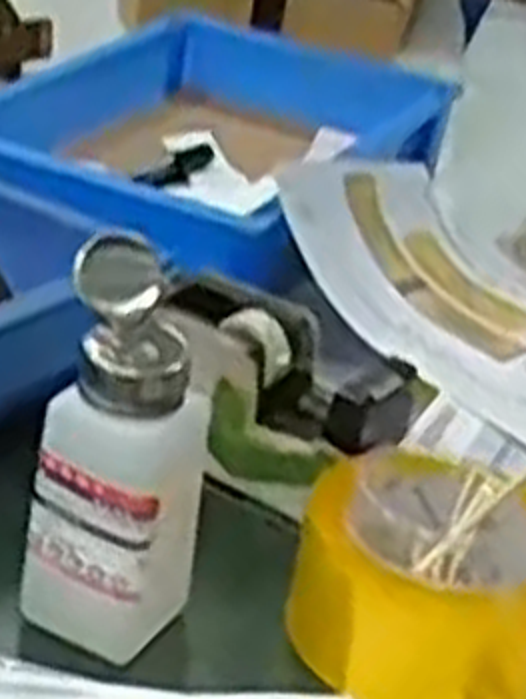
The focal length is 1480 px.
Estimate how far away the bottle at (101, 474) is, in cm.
55.8
